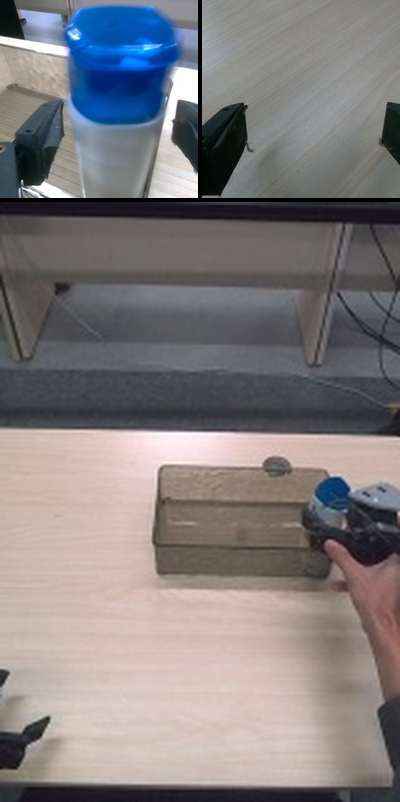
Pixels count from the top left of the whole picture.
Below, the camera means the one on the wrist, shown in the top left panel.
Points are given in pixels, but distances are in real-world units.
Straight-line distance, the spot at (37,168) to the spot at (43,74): 22cm.
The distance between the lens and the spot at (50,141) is 8cm.
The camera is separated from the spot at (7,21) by 127cm.
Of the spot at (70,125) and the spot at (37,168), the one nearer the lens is the spot at (37,168).
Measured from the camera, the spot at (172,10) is 120cm away.
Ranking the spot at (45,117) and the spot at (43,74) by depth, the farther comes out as the spot at (43,74).
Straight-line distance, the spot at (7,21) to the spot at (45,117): 146cm.
